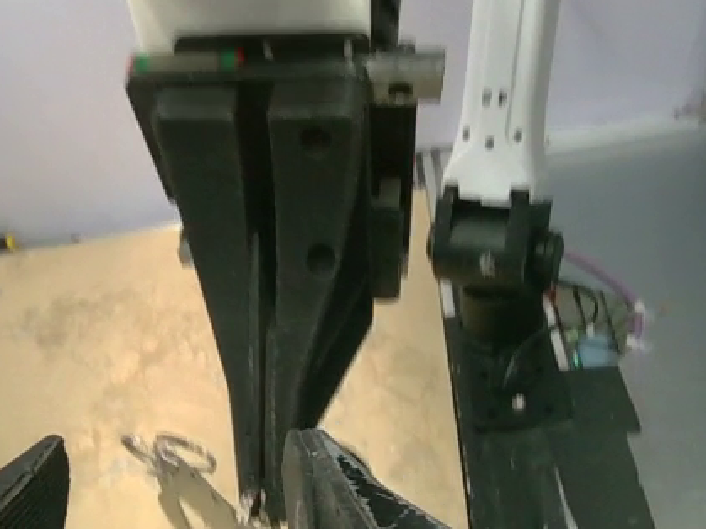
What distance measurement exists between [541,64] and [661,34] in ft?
1.093

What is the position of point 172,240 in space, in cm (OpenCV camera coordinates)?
(-21.3, -2.9, 83.7)

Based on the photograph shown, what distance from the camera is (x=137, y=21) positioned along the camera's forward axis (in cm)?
18.0

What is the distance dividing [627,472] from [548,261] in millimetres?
153

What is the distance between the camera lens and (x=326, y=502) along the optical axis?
4.17 inches

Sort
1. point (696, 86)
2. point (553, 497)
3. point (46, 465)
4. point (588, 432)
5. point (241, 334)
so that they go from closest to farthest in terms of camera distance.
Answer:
point (46, 465) → point (241, 334) → point (553, 497) → point (588, 432) → point (696, 86)

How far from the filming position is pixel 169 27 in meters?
0.179

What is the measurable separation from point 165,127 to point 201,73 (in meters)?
0.015

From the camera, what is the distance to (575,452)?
538 mm

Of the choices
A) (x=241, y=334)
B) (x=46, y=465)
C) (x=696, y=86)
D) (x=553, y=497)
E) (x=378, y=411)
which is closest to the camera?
(x=46, y=465)

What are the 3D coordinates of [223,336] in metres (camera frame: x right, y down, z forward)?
(-0.036, 0.020, 0.196)

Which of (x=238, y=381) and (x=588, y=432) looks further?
(x=588, y=432)

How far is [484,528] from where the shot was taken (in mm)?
506

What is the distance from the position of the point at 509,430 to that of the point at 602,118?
41.4 centimetres

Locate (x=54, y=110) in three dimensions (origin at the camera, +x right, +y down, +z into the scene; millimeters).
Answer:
(-346, -180, 810)

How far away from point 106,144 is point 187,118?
0.725 m

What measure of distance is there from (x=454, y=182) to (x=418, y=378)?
0.572 feet

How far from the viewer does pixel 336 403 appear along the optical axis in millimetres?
612

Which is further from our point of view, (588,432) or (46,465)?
(588,432)

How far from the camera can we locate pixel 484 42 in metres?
0.515

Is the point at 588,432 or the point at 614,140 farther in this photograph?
the point at 614,140

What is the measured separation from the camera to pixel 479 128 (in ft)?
1.723

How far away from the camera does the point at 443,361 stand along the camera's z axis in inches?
24.89
